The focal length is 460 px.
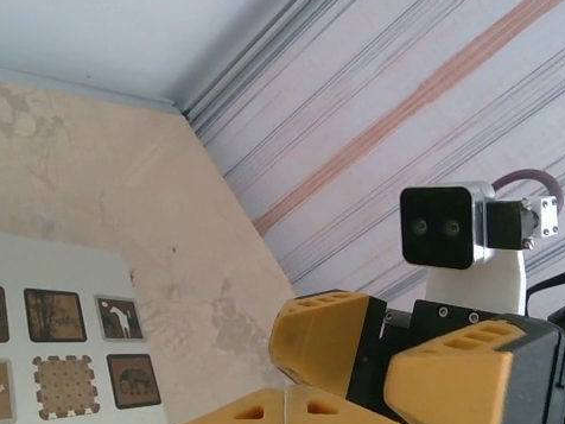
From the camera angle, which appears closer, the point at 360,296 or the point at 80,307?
the point at 360,296

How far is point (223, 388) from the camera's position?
1.641 feet

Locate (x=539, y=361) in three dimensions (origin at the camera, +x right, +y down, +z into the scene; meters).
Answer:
(0.089, 0.052, 0.156)

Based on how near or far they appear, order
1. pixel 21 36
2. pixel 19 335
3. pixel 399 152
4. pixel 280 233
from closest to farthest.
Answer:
pixel 19 335 < pixel 21 36 < pixel 399 152 < pixel 280 233

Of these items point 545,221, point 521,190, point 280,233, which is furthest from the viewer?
point 280,233

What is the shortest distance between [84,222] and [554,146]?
0.62 metres

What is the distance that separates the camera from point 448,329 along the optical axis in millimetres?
218

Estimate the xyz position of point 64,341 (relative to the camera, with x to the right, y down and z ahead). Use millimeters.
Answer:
(-143, 85, 297)

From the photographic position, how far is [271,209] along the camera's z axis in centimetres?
84.7

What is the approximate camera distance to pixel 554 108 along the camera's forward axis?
0.65 meters

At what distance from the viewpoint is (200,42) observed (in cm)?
84.7

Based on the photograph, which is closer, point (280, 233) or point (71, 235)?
point (71, 235)

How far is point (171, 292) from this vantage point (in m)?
0.53

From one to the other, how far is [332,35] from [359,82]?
92 millimetres

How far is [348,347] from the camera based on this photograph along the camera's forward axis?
227mm

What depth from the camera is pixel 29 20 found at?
1.989 feet

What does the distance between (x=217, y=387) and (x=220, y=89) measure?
1.856ft

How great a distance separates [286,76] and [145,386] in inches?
24.51

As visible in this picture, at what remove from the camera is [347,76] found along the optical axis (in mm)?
774

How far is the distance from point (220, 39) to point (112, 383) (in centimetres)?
70.4

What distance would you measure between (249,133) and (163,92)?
7.87 inches

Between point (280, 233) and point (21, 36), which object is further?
point (280, 233)

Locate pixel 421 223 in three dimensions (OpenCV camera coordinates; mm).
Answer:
(72, 6, 239)
